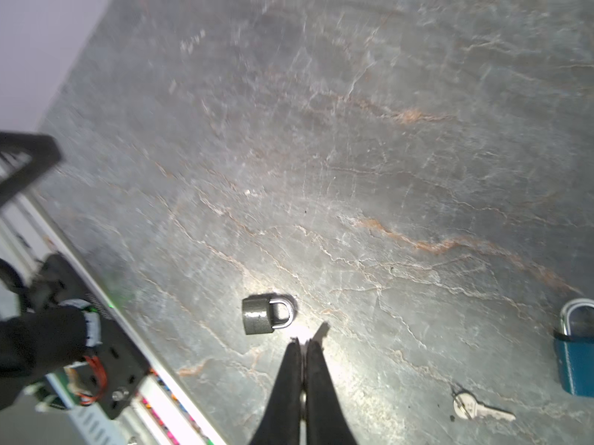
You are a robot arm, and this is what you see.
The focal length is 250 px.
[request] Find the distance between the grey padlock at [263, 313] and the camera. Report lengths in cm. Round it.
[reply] Roughly 24 cm.
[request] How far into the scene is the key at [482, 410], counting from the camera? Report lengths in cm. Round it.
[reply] Roughly 20 cm.
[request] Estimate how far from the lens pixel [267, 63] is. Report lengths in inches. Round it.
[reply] Roughly 11 in.
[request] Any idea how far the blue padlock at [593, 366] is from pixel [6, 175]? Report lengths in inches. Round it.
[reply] Roughly 16 in.
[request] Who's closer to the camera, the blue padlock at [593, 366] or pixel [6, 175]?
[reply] Pixel [6, 175].
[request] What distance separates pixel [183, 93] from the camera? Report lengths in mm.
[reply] Roughly 298 mm.
